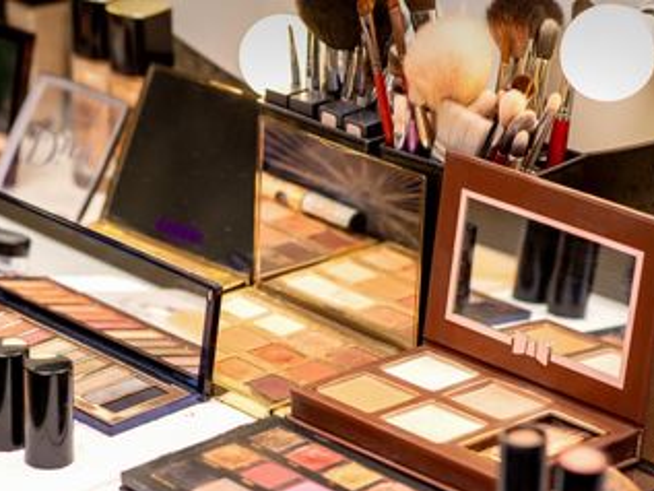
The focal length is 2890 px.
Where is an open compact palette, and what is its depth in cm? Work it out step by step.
Position in the image: (514, 351)
Opposite edges: (374, 454), (646, 215)
Size in pixels = sqrt((646 - 374)^2 + (454 - 215)^2) = 362 px
Actual size ≈ 17.3 cm
Depth = focal length * actual size / size in pixels = 2890 * 17.3 / 362 = 138.1 cm
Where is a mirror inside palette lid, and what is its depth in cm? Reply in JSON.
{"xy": [93, 287], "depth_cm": 152.0}
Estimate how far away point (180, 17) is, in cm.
167.5
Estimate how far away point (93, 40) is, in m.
1.69
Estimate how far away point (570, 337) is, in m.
1.39
